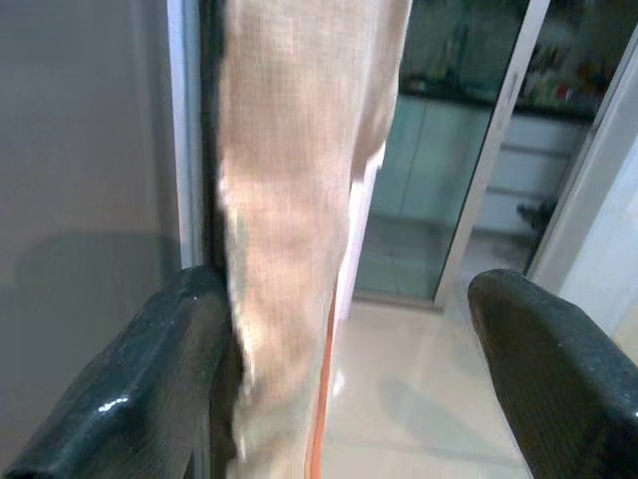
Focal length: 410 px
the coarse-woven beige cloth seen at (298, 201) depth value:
8.7 cm
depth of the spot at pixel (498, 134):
118.3 cm
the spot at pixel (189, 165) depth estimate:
8.2 cm
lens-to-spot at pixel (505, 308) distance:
8.7 cm
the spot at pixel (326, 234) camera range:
10.2 cm
